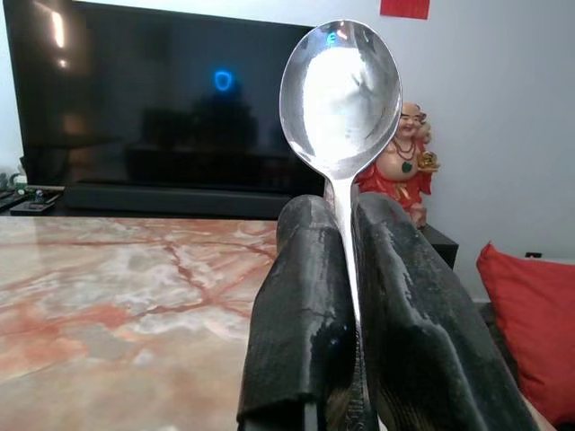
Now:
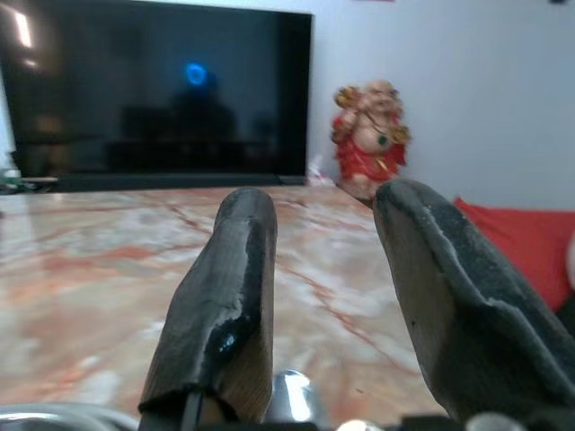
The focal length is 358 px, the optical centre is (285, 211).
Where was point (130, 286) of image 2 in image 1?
[92, 374]
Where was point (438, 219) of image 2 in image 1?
on the gripper
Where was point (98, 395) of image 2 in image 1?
out of view
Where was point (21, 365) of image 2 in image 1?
out of view
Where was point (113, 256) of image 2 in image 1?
[86, 319]
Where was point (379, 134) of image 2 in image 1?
[403, 160]
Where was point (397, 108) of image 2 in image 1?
[424, 133]
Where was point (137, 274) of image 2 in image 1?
[106, 352]
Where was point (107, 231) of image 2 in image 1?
[89, 277]
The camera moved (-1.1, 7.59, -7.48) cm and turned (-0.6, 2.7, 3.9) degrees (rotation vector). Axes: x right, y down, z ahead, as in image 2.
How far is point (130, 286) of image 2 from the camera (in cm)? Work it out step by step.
In image 1: (92, 374)
Lens distortion: small
Without the rotation = (92, 374) rotated by (0.6, -2.7, -3.9) degrees = (83, 387)
Disparity in y = 387 - 286 = 101 px
Pixels from centre = 387 - 211 = 176 px
Depth = (focal length · move down - pixels from centre · move ahead) / disparity = (358 · 7.59 - 176 · (-7.48)) / 101 = (2717.22 - (-1316.48)) / 101 = 4033.7 / 101 = 39.9 cm
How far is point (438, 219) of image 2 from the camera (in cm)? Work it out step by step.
In image 1: it moves with the camera, so can't triangulate
Depth ≈ 7.1 cm
